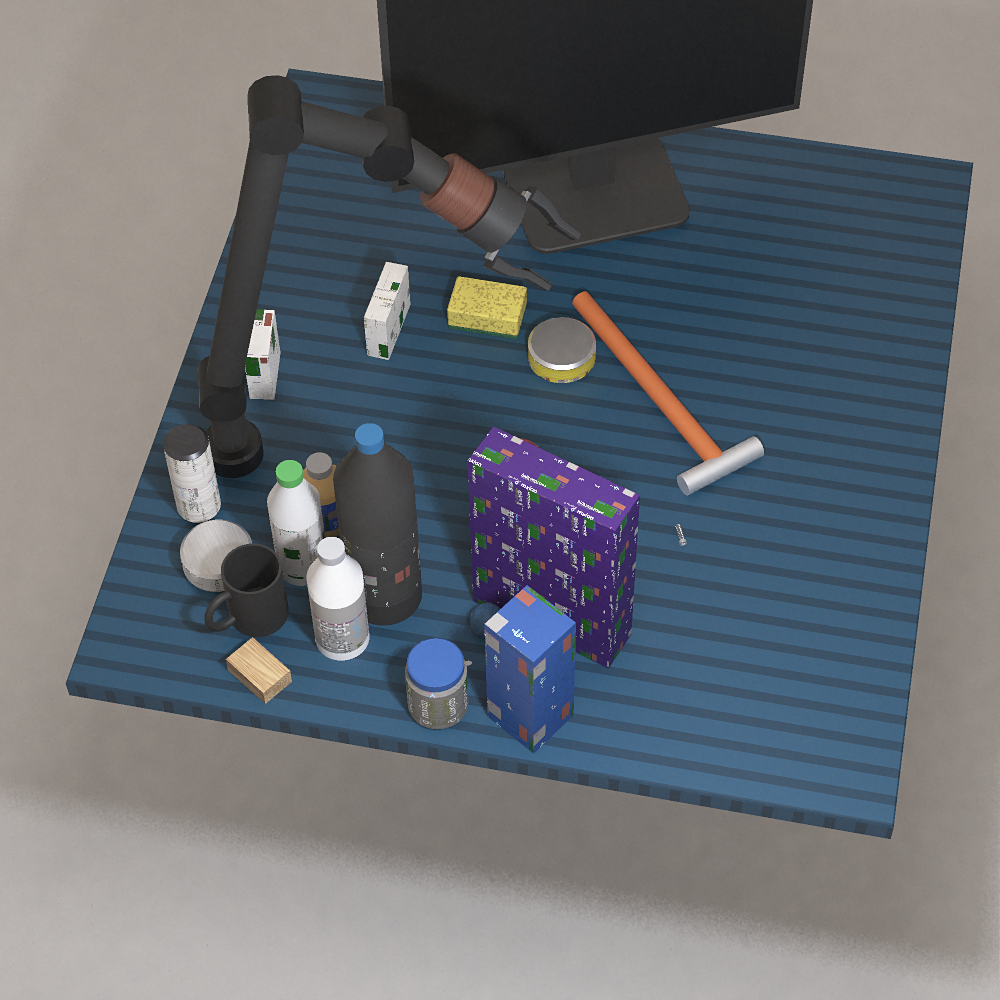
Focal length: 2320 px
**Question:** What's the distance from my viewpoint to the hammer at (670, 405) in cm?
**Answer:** 284

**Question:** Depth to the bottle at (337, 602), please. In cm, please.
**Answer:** 257

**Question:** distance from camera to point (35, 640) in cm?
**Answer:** 370

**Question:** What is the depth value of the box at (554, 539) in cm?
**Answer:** 251

